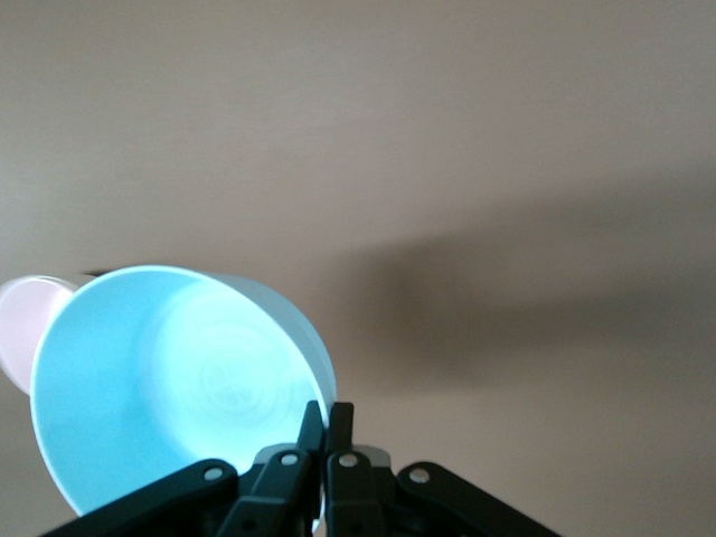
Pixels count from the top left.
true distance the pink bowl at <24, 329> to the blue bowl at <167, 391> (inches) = 11.6
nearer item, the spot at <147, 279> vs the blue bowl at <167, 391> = spot at <147, 279>
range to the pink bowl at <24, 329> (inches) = 15.4
